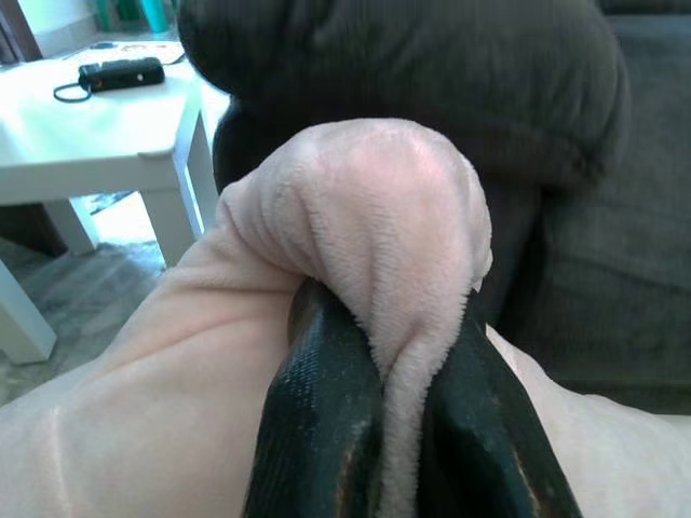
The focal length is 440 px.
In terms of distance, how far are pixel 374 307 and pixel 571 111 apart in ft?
0.693

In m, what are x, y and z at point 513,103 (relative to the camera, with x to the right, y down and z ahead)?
(0.083, -0.075, 0.215)

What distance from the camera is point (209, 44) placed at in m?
0.214

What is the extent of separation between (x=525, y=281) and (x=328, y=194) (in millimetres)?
298

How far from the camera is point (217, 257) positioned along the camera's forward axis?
0.114 meters

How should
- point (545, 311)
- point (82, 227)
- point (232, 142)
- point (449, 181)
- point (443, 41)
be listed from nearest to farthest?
point (449, 181) < point (443, 41) < point (232, 142) < point (545, 311) < point (82, 227)

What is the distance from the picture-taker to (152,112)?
0.603m

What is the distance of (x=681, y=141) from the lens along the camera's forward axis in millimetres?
321

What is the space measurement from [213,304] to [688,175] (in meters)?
0.346

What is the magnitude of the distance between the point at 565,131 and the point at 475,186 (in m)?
0.186

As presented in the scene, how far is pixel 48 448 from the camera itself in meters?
0.099

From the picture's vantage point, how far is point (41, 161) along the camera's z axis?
1.634 ft

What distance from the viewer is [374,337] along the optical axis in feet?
0.205

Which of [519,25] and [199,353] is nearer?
[199,353]

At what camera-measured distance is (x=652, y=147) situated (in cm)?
31.9

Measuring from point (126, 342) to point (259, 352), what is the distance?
0.115 ft

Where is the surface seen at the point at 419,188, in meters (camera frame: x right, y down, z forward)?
(0.011, -0.010, 0.065)

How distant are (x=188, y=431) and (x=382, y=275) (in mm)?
66

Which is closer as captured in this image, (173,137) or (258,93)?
(258,93)

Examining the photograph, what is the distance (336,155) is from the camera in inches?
2.72

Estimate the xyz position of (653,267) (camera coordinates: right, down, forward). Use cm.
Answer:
(21.6, 0.9, 30.2)

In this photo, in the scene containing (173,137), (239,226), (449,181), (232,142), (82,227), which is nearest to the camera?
(449,181)
